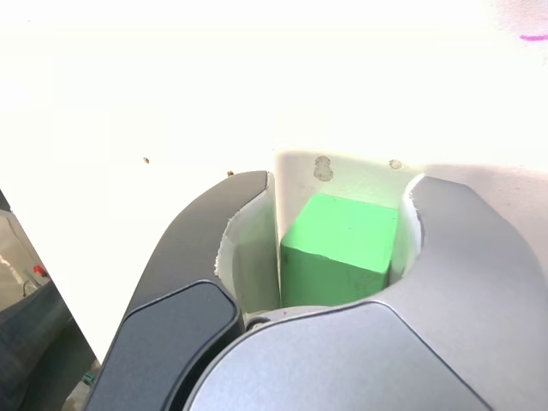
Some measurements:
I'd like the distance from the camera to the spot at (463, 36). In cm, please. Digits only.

9.8

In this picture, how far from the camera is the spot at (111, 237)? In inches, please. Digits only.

10.2

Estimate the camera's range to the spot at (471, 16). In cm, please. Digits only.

9.5

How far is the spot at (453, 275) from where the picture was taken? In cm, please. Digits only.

6.5

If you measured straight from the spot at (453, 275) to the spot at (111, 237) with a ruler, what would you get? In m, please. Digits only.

0.253

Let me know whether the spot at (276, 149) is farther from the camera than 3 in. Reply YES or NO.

YES.

